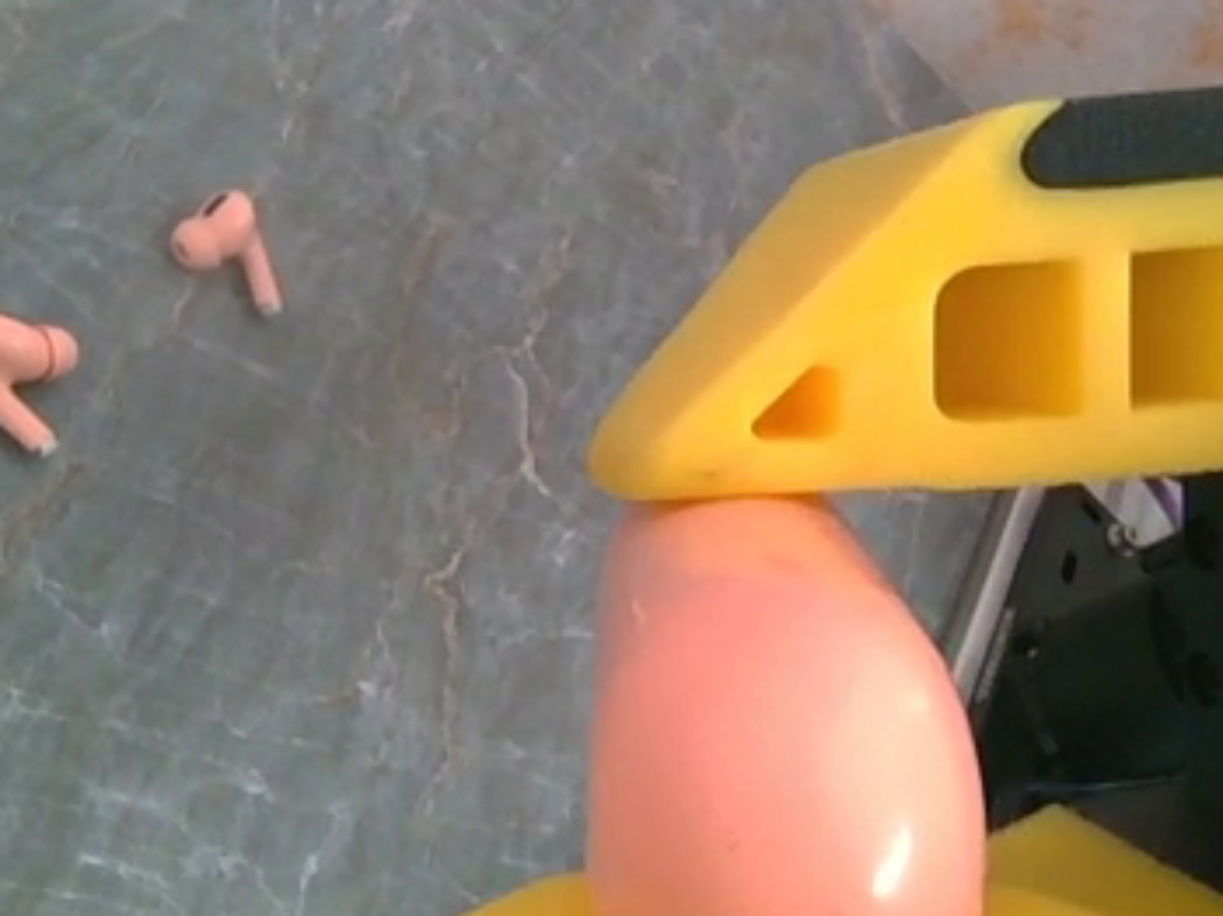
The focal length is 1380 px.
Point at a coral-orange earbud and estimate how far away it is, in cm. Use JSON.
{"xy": [8, 354], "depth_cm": 29.3}
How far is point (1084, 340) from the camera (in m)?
0.09
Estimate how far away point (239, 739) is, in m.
0.30
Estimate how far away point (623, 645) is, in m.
0.08
